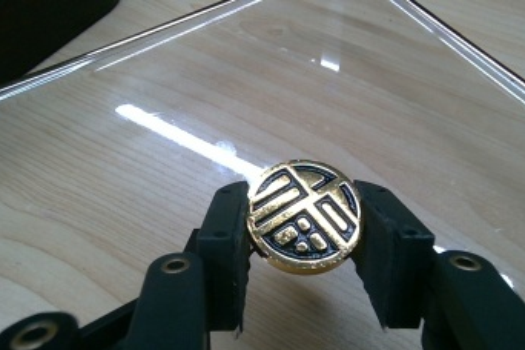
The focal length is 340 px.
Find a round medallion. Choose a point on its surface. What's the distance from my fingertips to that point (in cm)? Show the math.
Where the fingertips would meet: pixel (299, 203), depth: about 11.2 cm
Round medallion: pixel (303, 217), depth: about 7.9 cm
Ahead = object depth - fingertip depth = 7.9 - 11.2 = -3.3 cm
Right of the fingertips: about -0.2 cm
Down from the fingertips: about 0.1 cm
Straight-line distance = sqrt(ahead^2 + right^2 + down^2) = sqrt((-3.3)^2 + (-0.2)^2 + 0.1^2) = 3.3 cm
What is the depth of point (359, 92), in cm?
18.5
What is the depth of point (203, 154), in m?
0.160
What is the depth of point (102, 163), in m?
0.155
